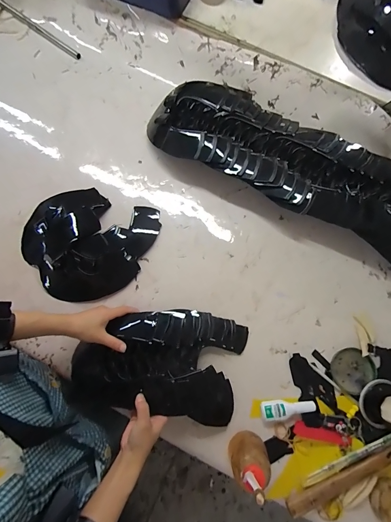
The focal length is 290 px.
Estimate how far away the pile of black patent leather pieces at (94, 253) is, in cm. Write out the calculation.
Opposite edges: (21, 239), (156, 239)
True span ≈ 26.9 cm
Span in pixels = 156 - 21 = 135 px
Distance from the camera = focal length * true span / span in pixels = 290 * 26.9 / 135 = 57.8 cm
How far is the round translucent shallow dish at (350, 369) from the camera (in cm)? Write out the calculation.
Opposite edges: (335, 353), (366, 384)
True span ≈ 8.1 cm
Span in pixels = sqrt((366 - 335)^2 + (384 - 353)^2) = 44 px
Distance from the camera = focal length * true span / span in pixels = 290 * 8.1 / 44 = 53.4 cm
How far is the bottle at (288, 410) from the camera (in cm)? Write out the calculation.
Opposite edges: (260, 410), (316, 410)
True span ≈ 10.0 cm
Span in pixels = 316 - 260 = 56 px
Distance from the camera = focal length * true span / span in pixels = 290 * 10.0 / 56 = 51.8 cm
